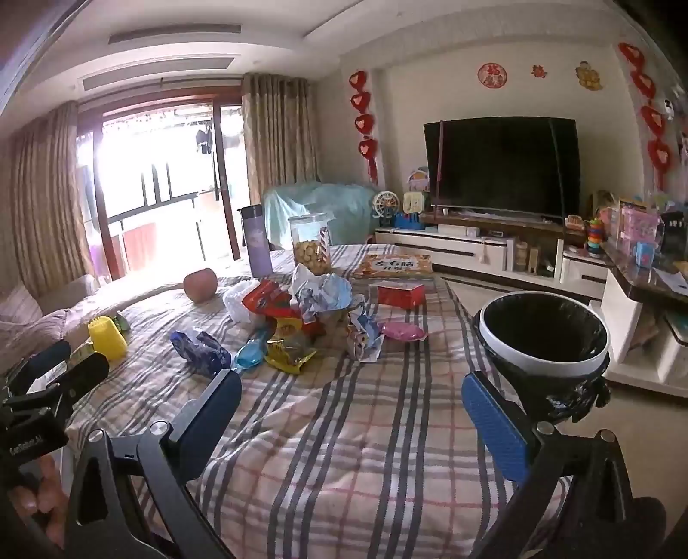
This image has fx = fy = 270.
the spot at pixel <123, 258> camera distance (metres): 2.57
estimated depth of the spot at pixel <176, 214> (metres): 3.11
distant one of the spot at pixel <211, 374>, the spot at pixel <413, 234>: spot at pixel <413, 234>
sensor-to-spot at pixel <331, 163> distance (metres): 2.83
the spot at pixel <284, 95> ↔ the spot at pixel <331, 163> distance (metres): 1.04
